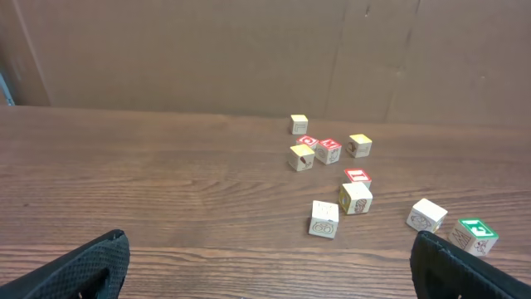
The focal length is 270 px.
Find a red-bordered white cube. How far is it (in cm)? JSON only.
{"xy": [357, 175], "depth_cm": 37.9}
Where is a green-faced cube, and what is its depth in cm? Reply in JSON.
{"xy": [474, 235], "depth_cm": 29.4}
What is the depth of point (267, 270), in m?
0.28
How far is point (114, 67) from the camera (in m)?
0.58
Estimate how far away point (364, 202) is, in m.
0.34
